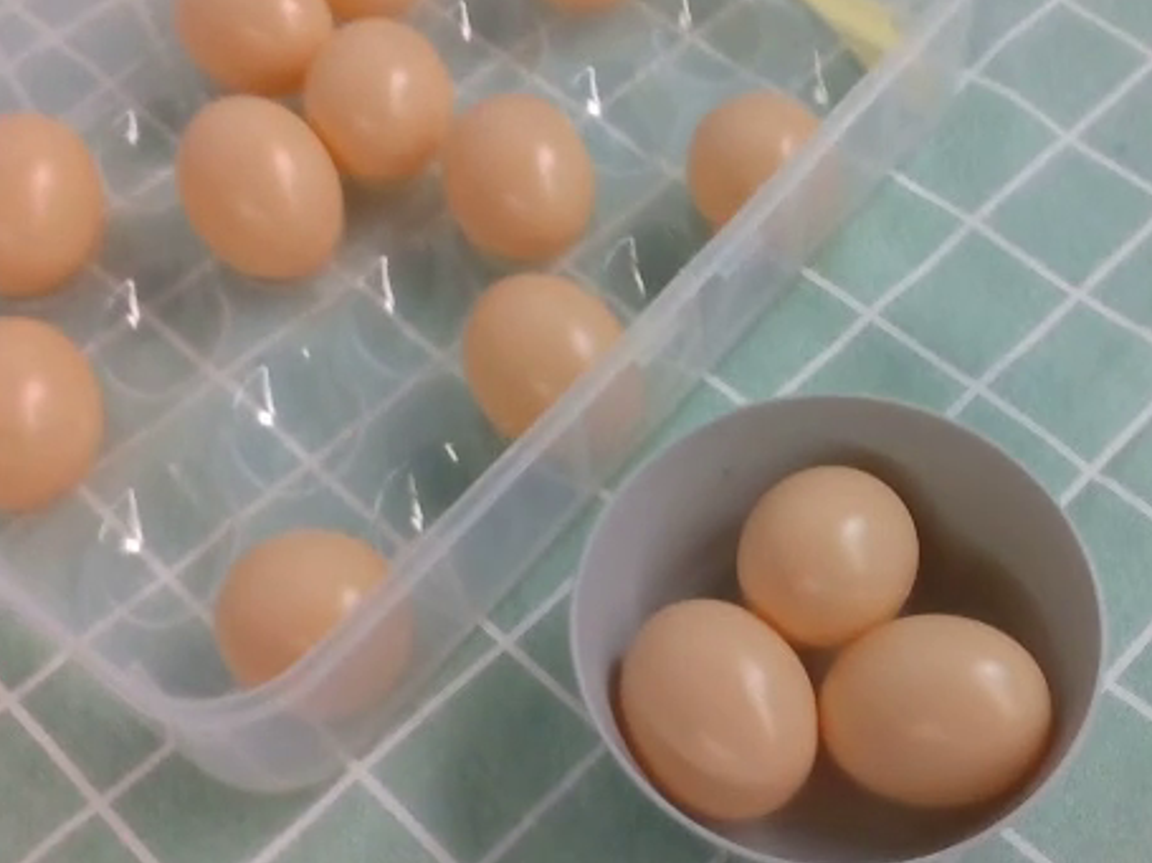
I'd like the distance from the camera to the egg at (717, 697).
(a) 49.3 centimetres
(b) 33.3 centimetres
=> b
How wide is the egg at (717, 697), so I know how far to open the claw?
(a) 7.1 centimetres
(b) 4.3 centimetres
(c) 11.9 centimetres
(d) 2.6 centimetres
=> b
